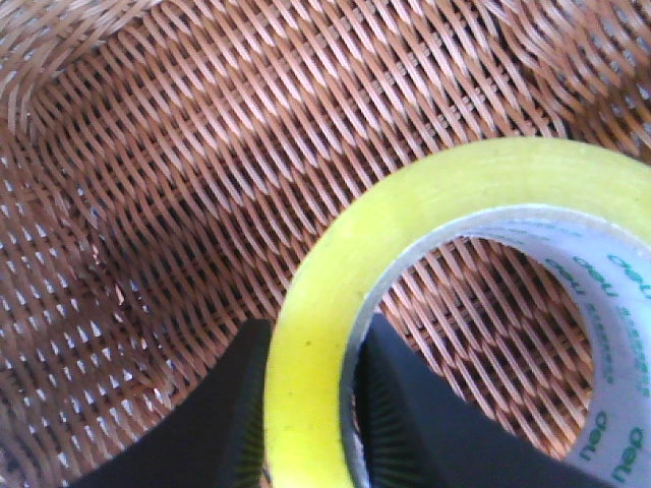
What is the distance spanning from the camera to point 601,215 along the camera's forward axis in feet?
0.317

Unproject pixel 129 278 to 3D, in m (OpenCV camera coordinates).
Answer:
(-0.078, 0.021, 0.199)

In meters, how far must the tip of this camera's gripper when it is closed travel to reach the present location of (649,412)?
0.076

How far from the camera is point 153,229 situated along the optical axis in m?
0.198

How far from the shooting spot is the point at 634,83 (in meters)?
0.165

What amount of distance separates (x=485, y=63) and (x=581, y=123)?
0.125 ft

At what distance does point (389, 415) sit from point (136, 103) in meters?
0.162

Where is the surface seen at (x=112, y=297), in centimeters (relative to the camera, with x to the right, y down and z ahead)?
(-8.4, 2.9, 19.8)

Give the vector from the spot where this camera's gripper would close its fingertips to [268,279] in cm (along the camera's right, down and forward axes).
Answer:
(-2.2, -1.2, 7.4)

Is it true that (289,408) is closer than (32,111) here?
Yes

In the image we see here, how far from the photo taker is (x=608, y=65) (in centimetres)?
16.7

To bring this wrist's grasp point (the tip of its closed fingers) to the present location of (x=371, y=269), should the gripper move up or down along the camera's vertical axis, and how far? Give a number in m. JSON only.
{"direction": "up", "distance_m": 0.024}

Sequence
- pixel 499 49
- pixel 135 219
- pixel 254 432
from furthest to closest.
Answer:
pixel 135 219 → pixel 499 49 → pixel 254 432

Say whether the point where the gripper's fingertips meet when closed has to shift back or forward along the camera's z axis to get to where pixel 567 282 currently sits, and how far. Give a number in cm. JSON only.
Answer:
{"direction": "forward", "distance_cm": 2.8}

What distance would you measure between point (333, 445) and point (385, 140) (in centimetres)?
11.8

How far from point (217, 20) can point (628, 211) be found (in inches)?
6.15

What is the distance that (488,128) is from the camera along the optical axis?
0.581ft

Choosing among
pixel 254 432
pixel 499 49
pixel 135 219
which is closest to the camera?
pixel 254 432

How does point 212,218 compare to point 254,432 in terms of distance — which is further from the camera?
point 212,218

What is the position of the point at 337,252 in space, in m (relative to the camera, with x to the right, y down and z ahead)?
(0.002, 0.006, 0.097)

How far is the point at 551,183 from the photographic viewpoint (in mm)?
98

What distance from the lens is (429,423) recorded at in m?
0.070

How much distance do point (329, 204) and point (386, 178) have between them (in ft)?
0.283

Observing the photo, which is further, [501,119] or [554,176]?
[501,119]

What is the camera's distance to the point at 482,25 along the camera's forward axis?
0.578 feet

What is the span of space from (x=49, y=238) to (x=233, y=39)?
0.103 metres

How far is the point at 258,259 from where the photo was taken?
19.2cm
